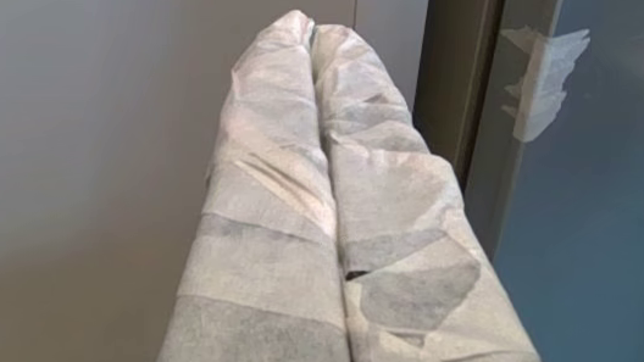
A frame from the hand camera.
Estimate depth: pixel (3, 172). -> 49.8 centimetres
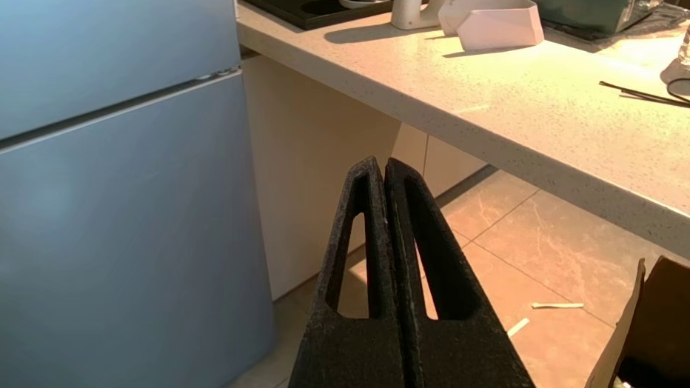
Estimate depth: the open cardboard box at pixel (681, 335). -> 106.9 centimetres
